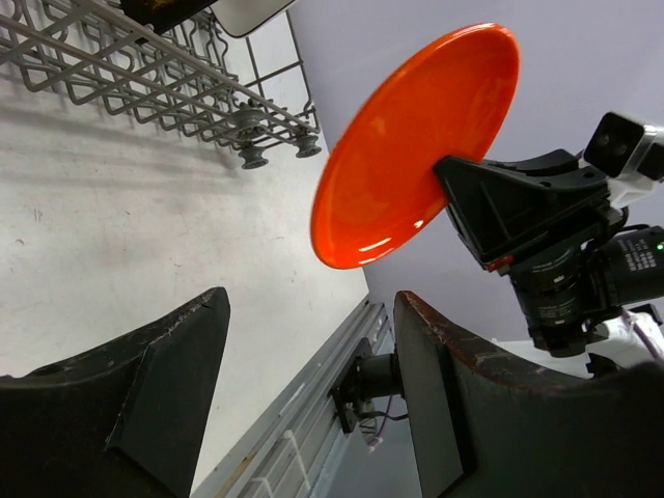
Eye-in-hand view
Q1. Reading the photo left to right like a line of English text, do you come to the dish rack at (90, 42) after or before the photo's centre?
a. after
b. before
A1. b

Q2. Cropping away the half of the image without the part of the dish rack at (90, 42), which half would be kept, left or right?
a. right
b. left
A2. b

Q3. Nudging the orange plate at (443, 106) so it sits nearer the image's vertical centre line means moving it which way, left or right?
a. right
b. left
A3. b

